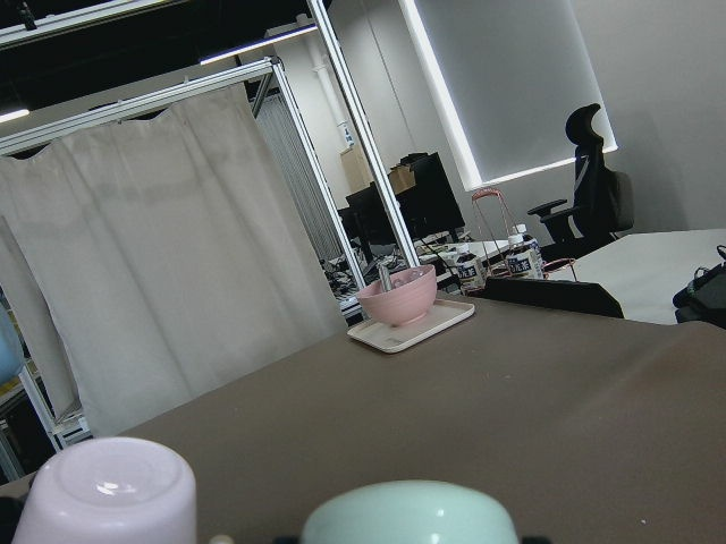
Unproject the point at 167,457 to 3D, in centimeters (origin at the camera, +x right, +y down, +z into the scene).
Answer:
(-8.4, 8.0, 22.3)

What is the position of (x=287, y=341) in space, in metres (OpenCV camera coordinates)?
(-0.280, 0.260, 1.909)

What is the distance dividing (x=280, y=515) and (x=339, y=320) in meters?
1.34

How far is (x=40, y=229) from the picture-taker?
1.70 meters

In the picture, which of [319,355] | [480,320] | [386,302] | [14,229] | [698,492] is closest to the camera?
[698,492]

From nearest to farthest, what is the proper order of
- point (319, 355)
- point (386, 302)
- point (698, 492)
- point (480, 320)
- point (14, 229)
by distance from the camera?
point (698, 492), point (480, 320), point (386, 302), point (319, 355), point (14, 229)

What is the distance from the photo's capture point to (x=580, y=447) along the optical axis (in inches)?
20.48

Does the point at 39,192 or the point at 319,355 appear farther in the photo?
the point at 39,192

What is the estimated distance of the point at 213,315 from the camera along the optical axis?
183.7 cm

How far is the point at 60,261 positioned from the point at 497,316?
1.44m

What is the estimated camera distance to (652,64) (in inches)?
101.05

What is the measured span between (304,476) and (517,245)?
0.68m

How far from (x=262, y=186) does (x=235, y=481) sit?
51.59 inches

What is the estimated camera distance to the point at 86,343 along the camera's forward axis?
1.72 m

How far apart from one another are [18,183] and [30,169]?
56 mm

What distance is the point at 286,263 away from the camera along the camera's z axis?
74.52 inches

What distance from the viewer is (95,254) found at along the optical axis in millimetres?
1735

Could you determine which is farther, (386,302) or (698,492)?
(386,302)

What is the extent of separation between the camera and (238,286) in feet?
6.10

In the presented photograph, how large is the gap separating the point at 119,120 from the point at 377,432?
5.108 ft

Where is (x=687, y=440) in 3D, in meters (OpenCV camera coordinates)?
(0.290, 0.153, 0.469)

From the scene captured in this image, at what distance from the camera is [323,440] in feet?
2.51

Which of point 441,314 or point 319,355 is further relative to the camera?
point 319,355
